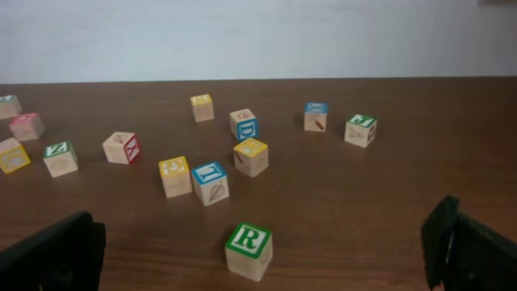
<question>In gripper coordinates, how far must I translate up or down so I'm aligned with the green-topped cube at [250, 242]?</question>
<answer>Down by 13.0 cm.</answer>
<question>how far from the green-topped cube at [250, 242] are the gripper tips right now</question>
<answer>17.6 cm.</answer>
